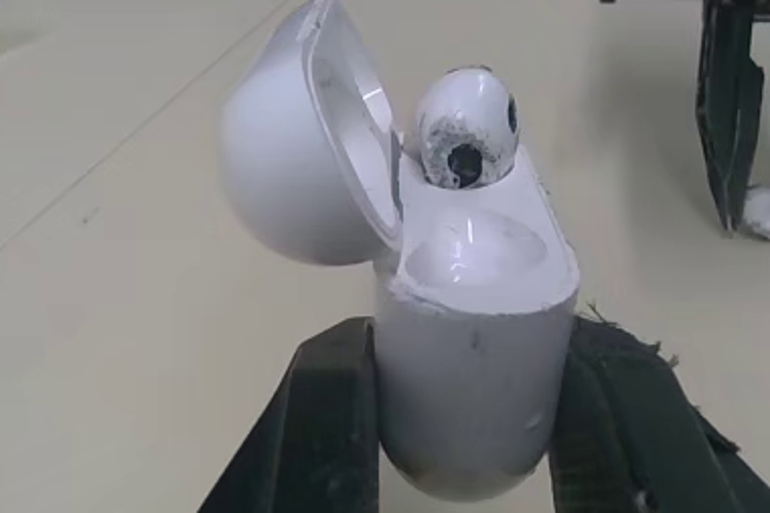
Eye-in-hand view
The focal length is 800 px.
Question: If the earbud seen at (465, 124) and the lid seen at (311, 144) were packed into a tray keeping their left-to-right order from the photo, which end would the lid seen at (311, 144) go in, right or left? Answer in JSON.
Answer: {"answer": "left"}

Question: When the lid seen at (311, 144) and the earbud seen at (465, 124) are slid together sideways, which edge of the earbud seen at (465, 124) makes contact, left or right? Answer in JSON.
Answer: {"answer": "left"}

